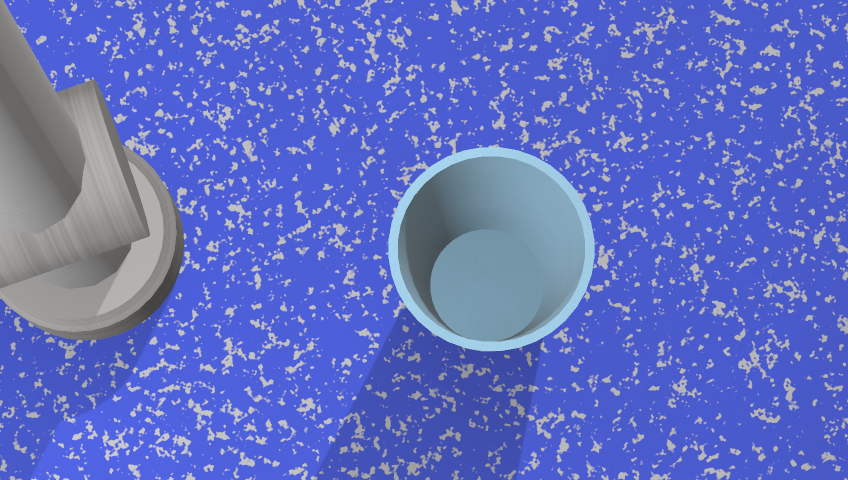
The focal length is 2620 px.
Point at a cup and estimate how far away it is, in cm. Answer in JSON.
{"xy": [491, 249], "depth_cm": 92.9}
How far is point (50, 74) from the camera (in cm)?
94.4
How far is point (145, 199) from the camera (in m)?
0.902
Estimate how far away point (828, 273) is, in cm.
93.1
